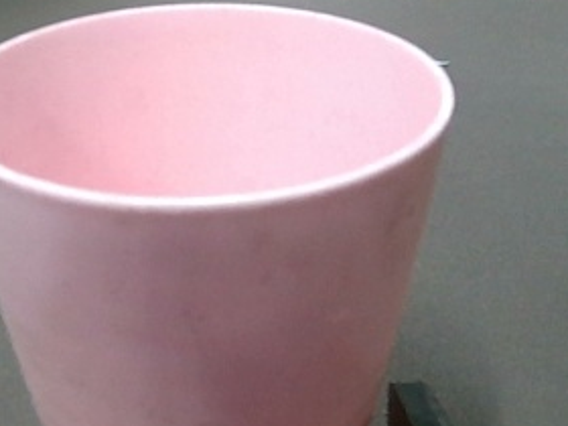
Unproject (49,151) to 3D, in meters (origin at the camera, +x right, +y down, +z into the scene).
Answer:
(-0.041, -0.011, 0.132)

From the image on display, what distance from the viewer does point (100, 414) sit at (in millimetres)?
111

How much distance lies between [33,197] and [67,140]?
49 mm

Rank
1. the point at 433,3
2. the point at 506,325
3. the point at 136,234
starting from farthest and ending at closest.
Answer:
the point at 433,3 → the point at 506,325 → the point at 136,234

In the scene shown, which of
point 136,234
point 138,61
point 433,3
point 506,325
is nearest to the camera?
point 136,234

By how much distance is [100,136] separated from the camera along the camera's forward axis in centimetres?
14.2

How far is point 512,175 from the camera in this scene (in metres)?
0.263

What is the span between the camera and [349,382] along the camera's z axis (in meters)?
0.117

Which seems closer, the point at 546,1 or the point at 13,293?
the point at 13,293

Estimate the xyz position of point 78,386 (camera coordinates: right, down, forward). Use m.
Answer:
(-0.029, 0.024, 0.109)

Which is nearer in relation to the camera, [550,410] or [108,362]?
[108,362]

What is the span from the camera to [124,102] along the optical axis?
143 millimetres

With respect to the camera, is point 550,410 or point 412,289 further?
point 412,289

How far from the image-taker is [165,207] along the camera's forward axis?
3.38 inches

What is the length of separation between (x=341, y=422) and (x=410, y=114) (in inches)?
1.95

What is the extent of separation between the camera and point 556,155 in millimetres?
275

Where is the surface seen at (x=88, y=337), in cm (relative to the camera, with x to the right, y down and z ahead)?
(-2.5, 1.6, 10.1)

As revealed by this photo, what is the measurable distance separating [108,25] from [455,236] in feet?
0.426

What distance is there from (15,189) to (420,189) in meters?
0.052

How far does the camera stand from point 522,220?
239 mm

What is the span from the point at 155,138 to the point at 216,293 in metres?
0.063

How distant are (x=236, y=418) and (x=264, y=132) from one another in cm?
6.1

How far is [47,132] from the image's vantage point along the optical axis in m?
0.132
